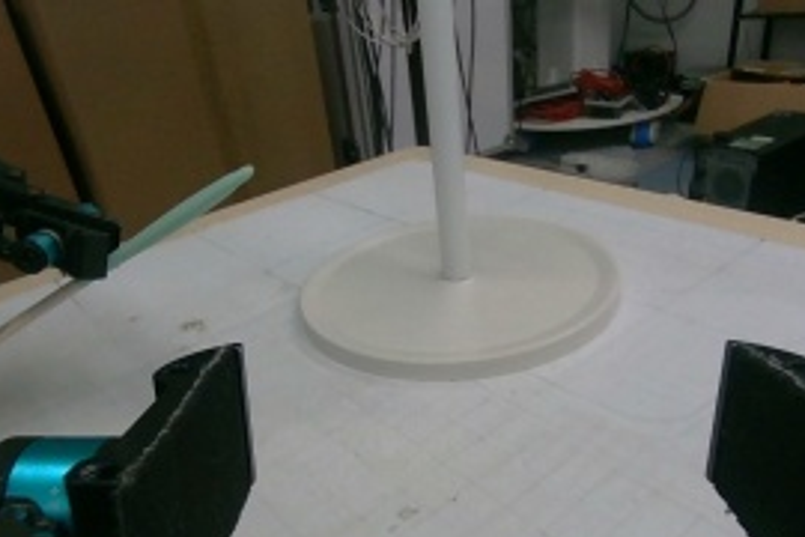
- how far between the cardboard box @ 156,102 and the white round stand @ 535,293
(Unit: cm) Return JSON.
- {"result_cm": 159.4}
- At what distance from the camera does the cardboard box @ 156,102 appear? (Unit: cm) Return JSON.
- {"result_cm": 166.6}
